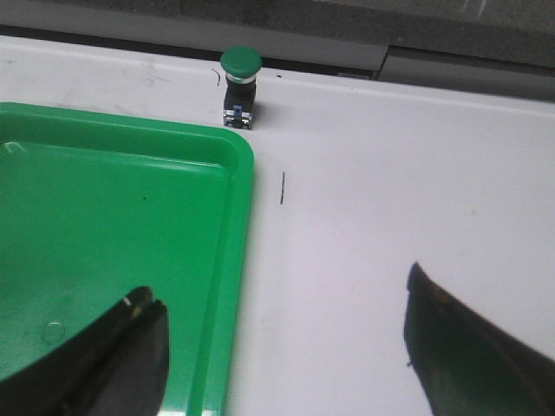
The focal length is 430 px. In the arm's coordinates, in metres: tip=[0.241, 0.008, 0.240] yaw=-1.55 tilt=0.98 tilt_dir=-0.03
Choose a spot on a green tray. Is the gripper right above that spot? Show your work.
Green tray: pixel (116, 203)
Spot straight below the gripper: below the picture
Error right in the picture ≈ -0.131 m
Error up in the picture ≈ 0.176 m
Picture right, in the arm's axes = (cos(yaw), sin(yaw)) = (cos(-1.55), sin(-1.55)) = (0.021, -1.000)
Picture up, in the arm's axes = (-sin(yaw), cos(yaw)) = (1.000, 0.021)
Move = error right × picture right + error up × picture up = -0.131 × (0.021, -1.000) + 0.176 × (1.000, 0.021) = (0.173, 0.135) m
New position = tip + move = (0.241, 0.008) + (0.173, 0.135) = (0.414, 0.143) m
Distance to move = √(0.173² + 0.135²) = 0.219 m
Lined up (within 0.02 m)? 0.219 ≥ 0.02, so no
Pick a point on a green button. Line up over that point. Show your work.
Green button: pixel (241, 62)
Spot straight below the gripper: below the picture
Error right in the picture ≈ -0.024 m
Error up in the picture ≈ 0.286 m
Picture right, in the arm's axes = (cos(yaw), sin(yaw)) = (cos(-1.55), sin(-1.55)) = (0.021, -1.000)
Picture up, in the arm's axes = (-sin(yaw), cos(yaw)) = (1.000, 0.021)
Move = error right × picture right + error up × picture up = -0.024 × (0.021, -1.000) + 0.286 × (1.000, 0.021) = (0.285, 0.030) m
New position = tip + move = (0.241, 0.008) + (0.285, 0.030) = (0.526, 0.038) m
Distance to move = √(0.285² + 0.030²) = 0.287 m
Lined up to begin with (within 0.02 m)? 0.287 ≥ 0.02, so no
